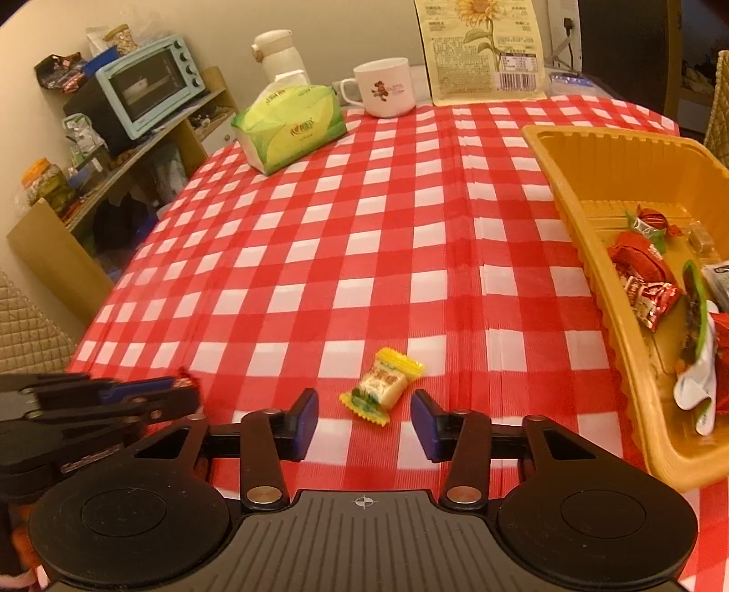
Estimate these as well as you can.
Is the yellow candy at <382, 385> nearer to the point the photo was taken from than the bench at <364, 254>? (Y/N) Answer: Y
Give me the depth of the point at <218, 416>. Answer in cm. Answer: about 21.6cm
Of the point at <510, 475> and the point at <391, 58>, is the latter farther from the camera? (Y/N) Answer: Y
